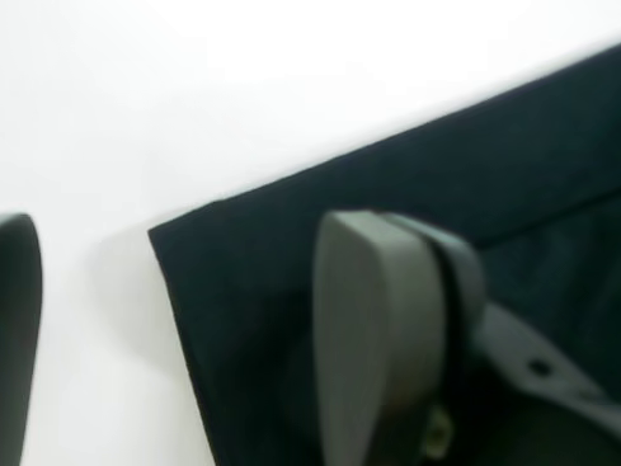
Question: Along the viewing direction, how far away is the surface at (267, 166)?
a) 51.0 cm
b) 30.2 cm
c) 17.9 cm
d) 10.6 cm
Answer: c) 17.9 cm

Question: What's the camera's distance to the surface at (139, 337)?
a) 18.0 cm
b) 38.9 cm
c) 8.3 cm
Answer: a) 18.0 cm

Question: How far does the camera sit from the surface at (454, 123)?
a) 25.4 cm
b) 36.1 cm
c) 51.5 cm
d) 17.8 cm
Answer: d) 17.8 cm

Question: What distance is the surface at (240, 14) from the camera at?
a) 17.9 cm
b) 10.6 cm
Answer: a) 17.9 cm

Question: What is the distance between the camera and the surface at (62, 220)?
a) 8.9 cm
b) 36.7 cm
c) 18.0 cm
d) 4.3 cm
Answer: c) 18.0 cm

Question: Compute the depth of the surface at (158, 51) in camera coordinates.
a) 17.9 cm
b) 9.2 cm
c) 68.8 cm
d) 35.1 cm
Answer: a) 17.9 cm

